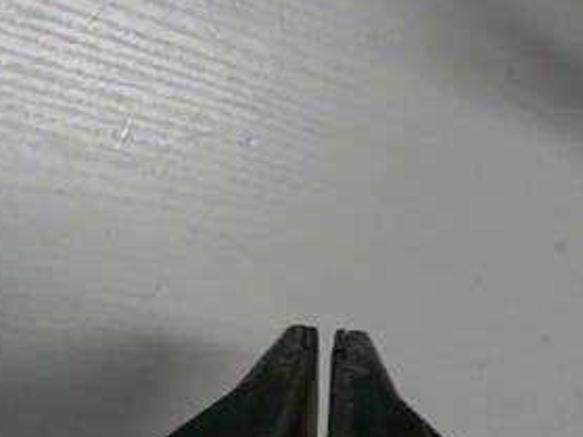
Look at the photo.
If I'm looking through this camera, how far away is point (138, 233)?
(A) 20 centimetres (B) 38 centimetres (C) 73 centimetres
=> A
Based on this photo, what's the distance between point (243, 122) and point (230, 341)?
(A) 9 centimetres (B) 5 centimetres
=> B
How far from the camera would you say point (243, 122) is?
(A) 13 centimetres (B) 8 centimetres (C) 20 centimetres
=> C
Tell me the distance from the camera to point (475, 377).
(A) 4 centimetres (B) 23 centimetres (C) 7 centimetres (D) 13 centimetres
=> B
distance from camera to point (74, 61)?
(A) 19 centimetres (B) 59 centimetres (C) 33 centimetres (D) 11 centimetres
=> A
